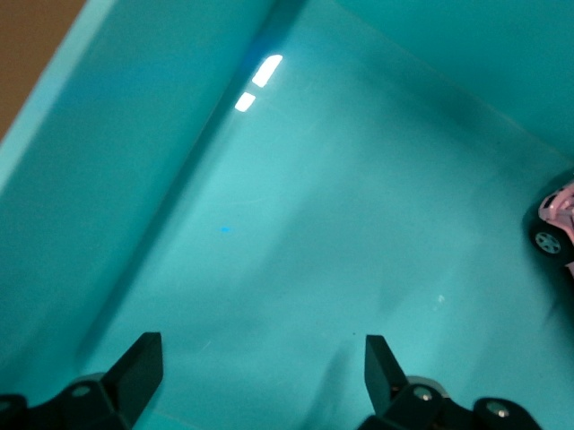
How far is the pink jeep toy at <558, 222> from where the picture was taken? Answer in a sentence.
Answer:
Seen from the camera, the pink jeep toy at <558, 222> lies at a depth of 179 mm.
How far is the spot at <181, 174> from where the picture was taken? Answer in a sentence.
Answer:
Seen from the camera, the spot at <181, 174> lies at a depth of 172 mm.
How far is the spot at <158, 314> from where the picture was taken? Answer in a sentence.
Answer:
Seen from the camera, the spot at <158, 314> lies at a depth of 171 mm.
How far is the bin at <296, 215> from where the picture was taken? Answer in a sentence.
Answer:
Seen from the camera, the bin at <296, 215> lies at a depth of 181 mm.
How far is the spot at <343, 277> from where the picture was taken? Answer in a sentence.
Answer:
Seen from the camera, the spot at <343, 277> lies at a depth of 185 mm.
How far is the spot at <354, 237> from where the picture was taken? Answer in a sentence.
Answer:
Seen from the camera, the spot at <354, 237> lies at a depth of 186 mm.
